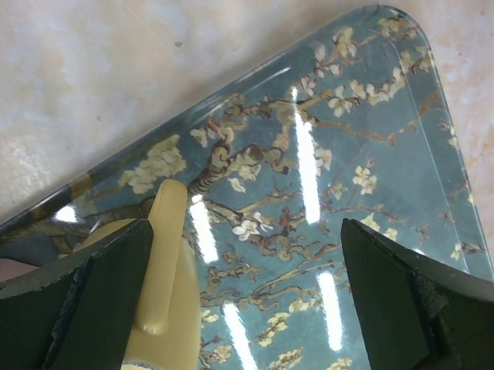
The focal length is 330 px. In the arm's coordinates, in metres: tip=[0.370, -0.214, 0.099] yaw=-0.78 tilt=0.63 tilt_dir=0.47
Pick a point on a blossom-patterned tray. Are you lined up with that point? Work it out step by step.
Blossom-patterned tray: pixel (318, 144)
Where the gripper would land if lowered straight down: (219, 184)
Error right in the image: about 0.068 m
Error up in the image: about 0.024 m
Image right, in the arm's axes = (cos(yaw), sin(yaw)) = (cos(-0.78), sin(-0.78)) = (0.711, -0.703)
Image up, in the arm's axes = (-sin(yaw), cos(yaw)) = (0.703, 0.711)
Move = error right * image right + error up * image up = 0.068 * (0.711, -0.703) + 0.024 * (0.703, 0.711) = (0.065, -0.031) m
Target = tip + move = (0.370, -0.214) + (0.065, -0.031) = (0.435, -0.245) m
Length of the move = sqrt(0.065^2 + (-0.031)^2) = 0.072 m
Lined up (within 0.02 m)? 0.072 >= 0.02, so no
